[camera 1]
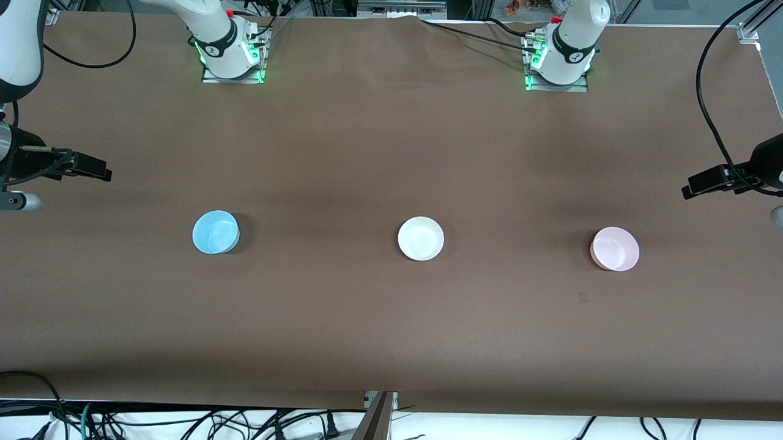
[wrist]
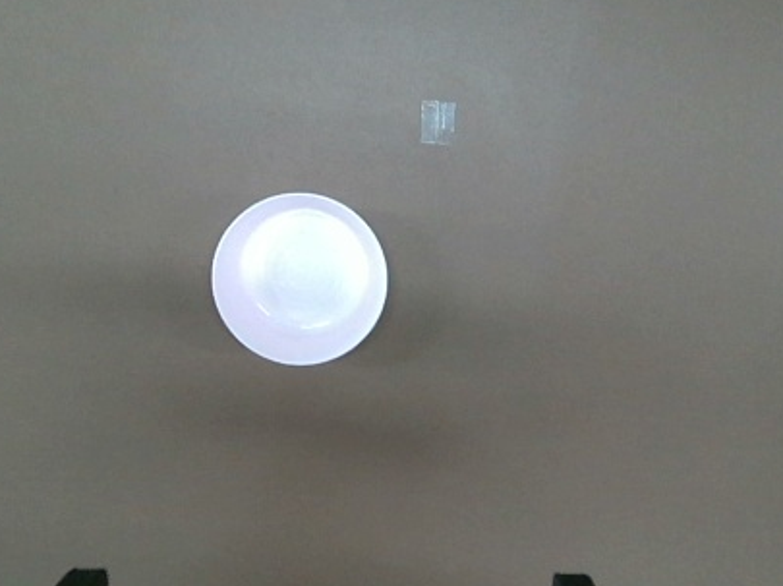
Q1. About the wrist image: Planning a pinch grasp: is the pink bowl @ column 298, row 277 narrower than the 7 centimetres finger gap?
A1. Nope.

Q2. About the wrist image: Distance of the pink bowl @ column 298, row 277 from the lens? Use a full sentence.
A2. Relative to the camera, the pink bowl @ column 298, row 277 sits at a depth of 57.0 centimetres.

